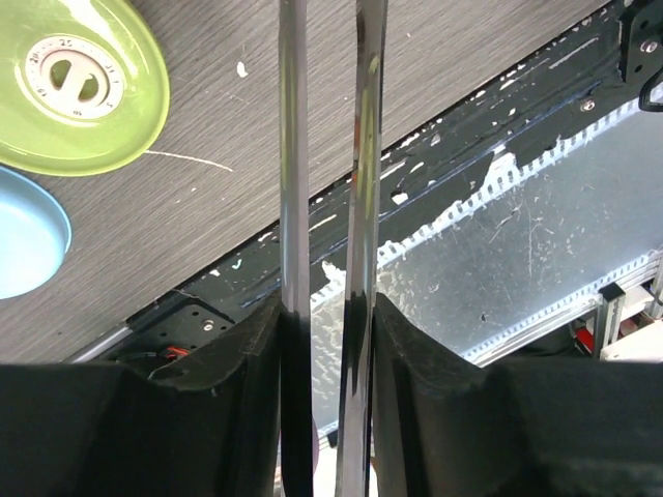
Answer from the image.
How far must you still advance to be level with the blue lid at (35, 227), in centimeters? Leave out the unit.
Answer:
8.6
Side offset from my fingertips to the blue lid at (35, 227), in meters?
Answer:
0.181 to the left
